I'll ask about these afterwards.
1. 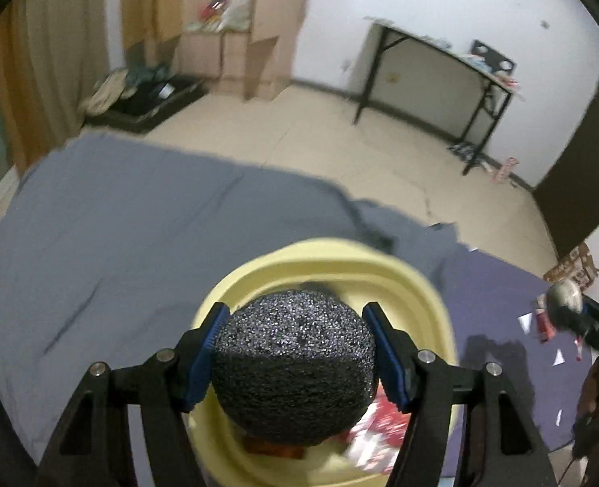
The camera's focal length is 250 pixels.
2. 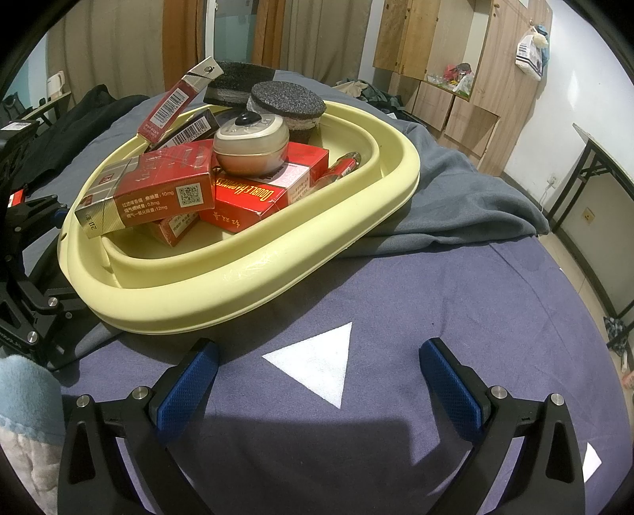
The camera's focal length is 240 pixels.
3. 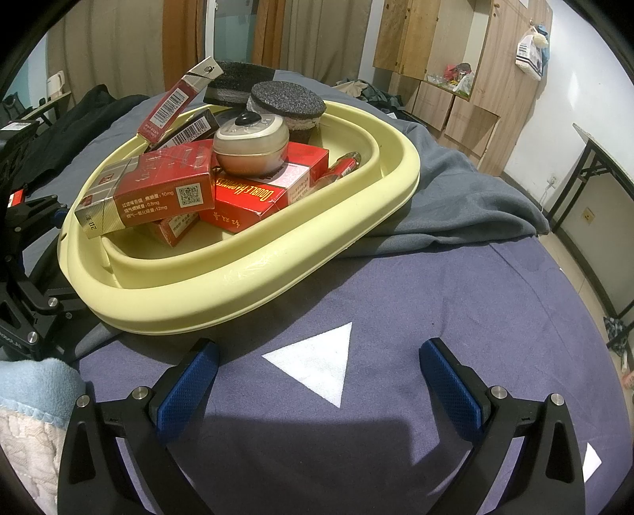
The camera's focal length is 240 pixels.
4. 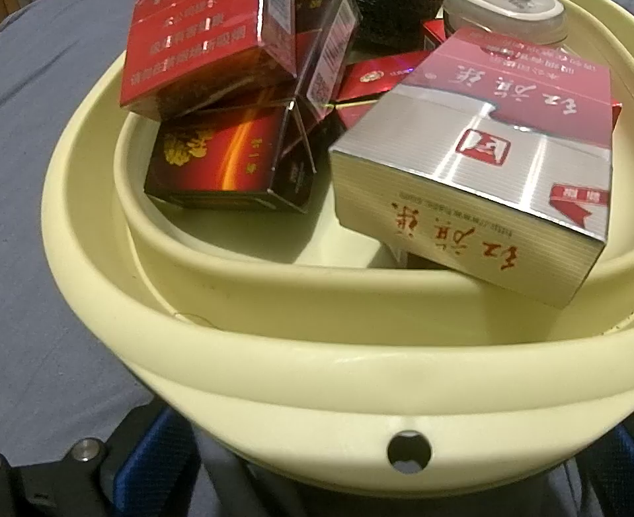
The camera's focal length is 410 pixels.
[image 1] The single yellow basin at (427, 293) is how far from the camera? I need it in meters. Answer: About 0.245 m.
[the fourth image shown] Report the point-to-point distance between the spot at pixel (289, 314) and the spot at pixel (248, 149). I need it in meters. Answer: They're about 0.053 m apart.
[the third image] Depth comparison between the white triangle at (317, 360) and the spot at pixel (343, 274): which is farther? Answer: The spot at pixel (343, 274) is the farther one.
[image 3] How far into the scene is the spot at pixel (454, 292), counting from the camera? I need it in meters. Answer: Depth: 0.132 m.
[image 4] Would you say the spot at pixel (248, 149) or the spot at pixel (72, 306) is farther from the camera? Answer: Farther: the spot at pixel (248, 149)
